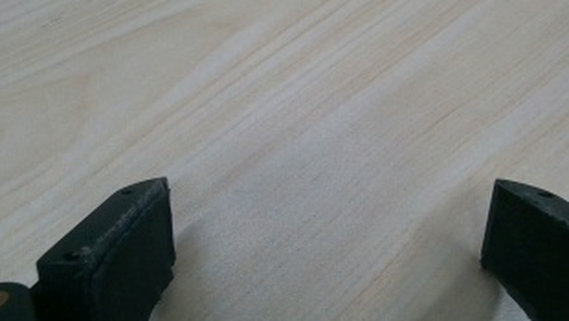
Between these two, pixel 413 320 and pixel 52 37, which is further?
pixel 52 37

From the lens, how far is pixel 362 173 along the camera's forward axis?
0.118 metres

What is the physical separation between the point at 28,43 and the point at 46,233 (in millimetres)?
78

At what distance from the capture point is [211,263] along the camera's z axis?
10.5cm

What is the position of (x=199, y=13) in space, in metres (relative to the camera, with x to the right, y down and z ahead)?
(-0.032, -0.055, 0.154)

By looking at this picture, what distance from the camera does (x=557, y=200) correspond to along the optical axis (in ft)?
0.255

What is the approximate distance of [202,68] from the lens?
139mm

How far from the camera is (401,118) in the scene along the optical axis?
12.7 centimetres

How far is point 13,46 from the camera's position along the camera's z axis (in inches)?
5.77

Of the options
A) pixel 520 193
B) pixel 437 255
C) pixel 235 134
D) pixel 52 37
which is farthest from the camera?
pixel 52 37

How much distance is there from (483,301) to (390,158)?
1.82 inches

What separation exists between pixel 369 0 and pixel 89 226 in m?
0.133

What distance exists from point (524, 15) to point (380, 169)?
0.298ft

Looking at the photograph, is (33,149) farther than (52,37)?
No

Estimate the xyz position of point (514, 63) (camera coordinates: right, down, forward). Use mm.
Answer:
(81, -34, 138)

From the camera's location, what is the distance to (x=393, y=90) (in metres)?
0.133

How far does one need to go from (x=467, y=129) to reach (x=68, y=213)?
4.79 inches

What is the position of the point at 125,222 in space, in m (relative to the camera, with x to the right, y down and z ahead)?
(-0.027, 0.011, 0.069)

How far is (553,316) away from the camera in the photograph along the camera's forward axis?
72mm

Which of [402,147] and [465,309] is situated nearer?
[465,309]

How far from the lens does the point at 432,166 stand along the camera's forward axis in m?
0.118

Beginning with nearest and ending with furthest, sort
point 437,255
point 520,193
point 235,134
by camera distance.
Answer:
point 520,193
point 437,255
point 235,134
